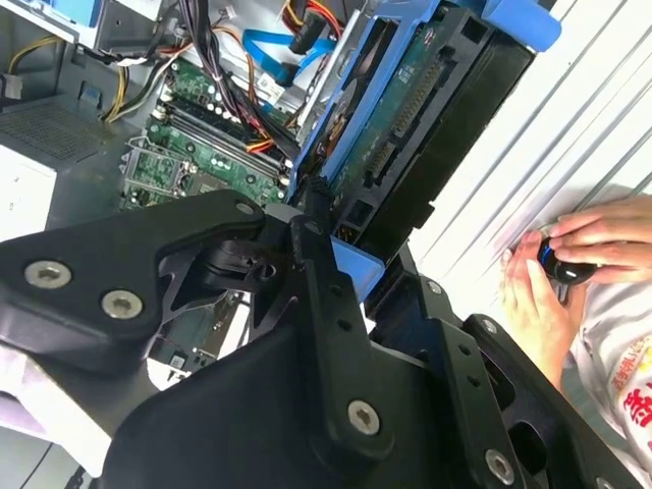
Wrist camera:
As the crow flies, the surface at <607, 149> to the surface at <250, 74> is 15.6 inches.
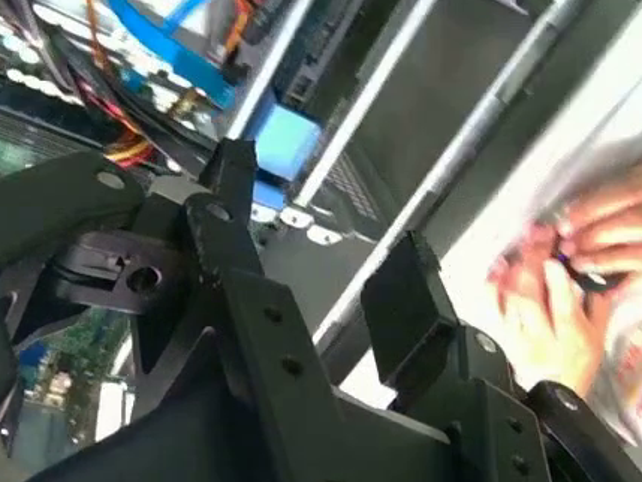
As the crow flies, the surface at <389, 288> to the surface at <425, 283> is 0.5 inches.
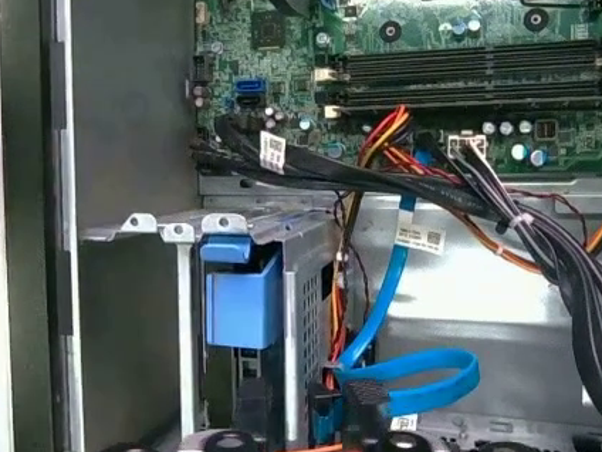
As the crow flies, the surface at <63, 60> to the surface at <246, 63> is 6.0 inches.
